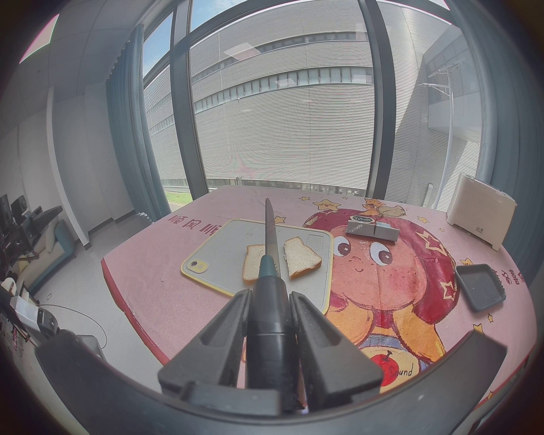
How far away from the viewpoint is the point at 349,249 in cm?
26.0

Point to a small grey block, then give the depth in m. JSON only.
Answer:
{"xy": [372, 228], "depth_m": 0.276}

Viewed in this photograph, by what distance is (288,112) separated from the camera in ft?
2.617

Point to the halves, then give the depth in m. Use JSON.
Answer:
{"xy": [253, 263], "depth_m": 0.230}

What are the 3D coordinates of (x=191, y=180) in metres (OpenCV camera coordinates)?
(-0.745, -0.346, 1.253)

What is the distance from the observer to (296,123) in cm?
81.3

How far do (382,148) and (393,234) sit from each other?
55.1 cm

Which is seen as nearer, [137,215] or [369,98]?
[369,98]

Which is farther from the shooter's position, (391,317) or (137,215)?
(137,215)

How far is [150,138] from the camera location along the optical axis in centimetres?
126.7

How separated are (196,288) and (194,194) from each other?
1.316 m

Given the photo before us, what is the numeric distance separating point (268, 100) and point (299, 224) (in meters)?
0.902

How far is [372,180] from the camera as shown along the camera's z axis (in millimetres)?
724

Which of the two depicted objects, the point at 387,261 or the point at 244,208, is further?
the point at 244,208

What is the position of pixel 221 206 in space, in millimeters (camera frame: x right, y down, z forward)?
(-169, -40, 482)

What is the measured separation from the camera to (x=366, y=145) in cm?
70.0

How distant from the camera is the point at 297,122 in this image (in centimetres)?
80.5

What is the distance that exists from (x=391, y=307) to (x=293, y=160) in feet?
3.091

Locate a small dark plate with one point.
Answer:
(480,285)

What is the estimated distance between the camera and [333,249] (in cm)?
26.0
